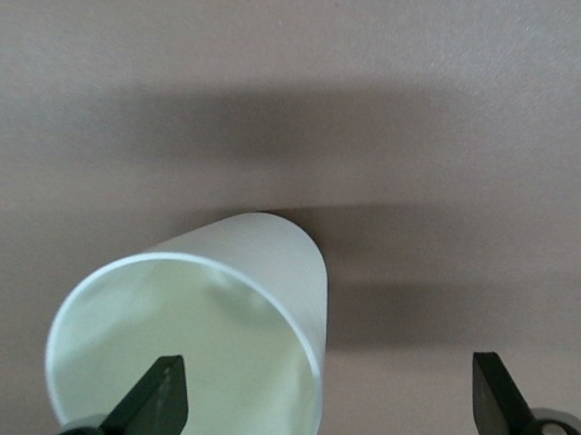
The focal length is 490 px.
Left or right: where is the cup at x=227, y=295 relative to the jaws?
left
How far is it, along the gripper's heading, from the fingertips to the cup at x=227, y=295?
4.3 cm
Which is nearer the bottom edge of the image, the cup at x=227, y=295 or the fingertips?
the fingertips
